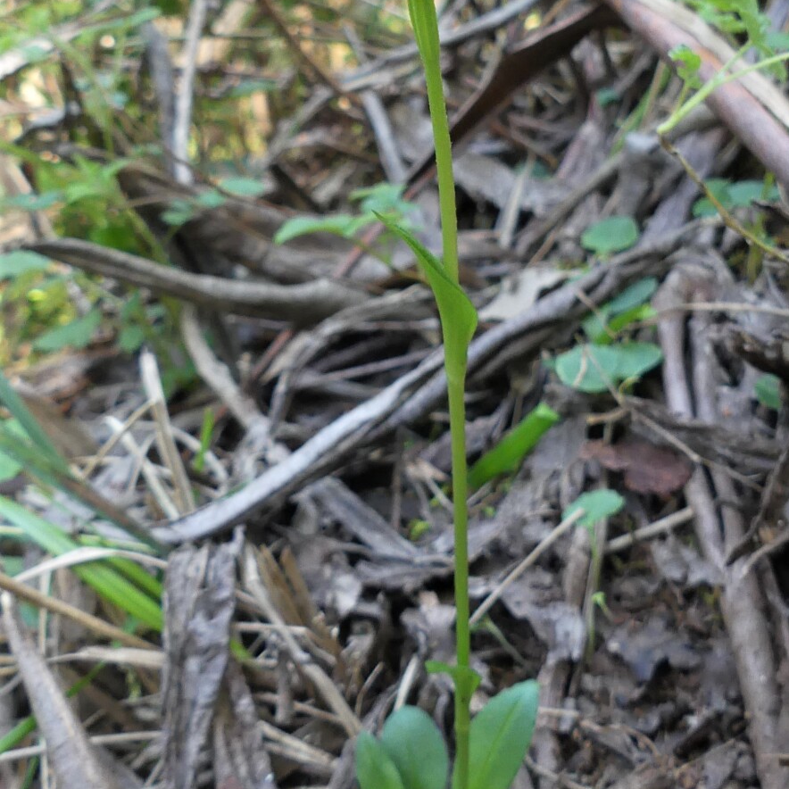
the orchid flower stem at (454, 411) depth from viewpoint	21.9 centimeters.
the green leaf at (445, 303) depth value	20.0 centimeters.
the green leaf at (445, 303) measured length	3.4 centimeters.
